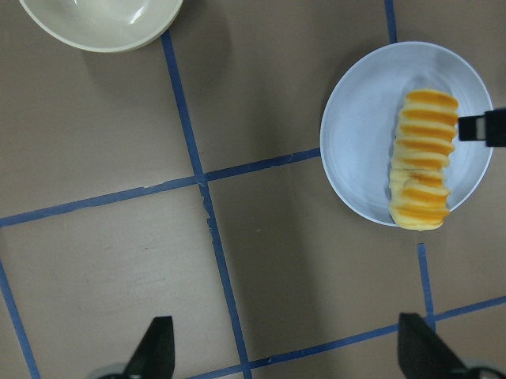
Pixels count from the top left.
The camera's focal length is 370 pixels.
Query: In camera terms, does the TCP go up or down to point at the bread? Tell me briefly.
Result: Up.
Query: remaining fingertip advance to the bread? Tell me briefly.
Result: 23.7 cm from the fingertips.
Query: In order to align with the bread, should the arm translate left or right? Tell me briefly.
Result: Right, I think.
